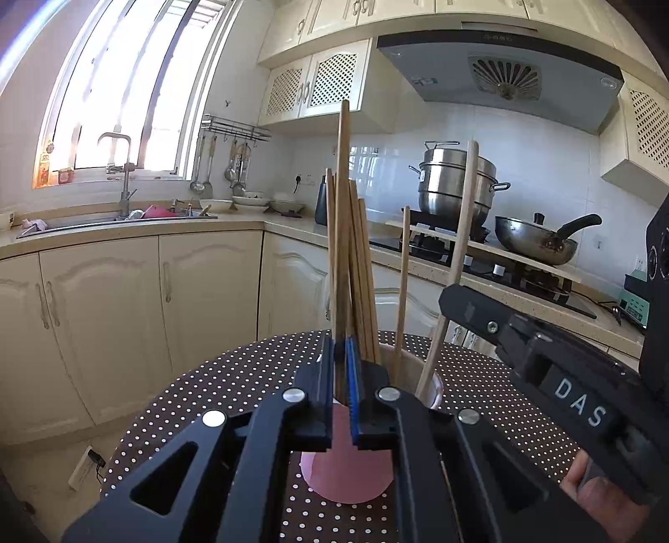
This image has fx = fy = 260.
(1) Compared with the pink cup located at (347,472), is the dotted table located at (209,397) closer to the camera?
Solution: No.
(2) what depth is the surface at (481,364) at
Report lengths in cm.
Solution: ~34.9 centimeters.
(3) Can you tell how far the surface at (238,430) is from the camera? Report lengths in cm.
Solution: ~6.4 centimeters.
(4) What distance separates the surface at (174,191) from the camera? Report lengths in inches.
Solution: ~41.5 inches.
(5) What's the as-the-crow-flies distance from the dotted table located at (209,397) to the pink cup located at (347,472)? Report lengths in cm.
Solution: ~16.2 centimeters.
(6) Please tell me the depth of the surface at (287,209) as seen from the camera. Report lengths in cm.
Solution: ~137.5 centimeters.
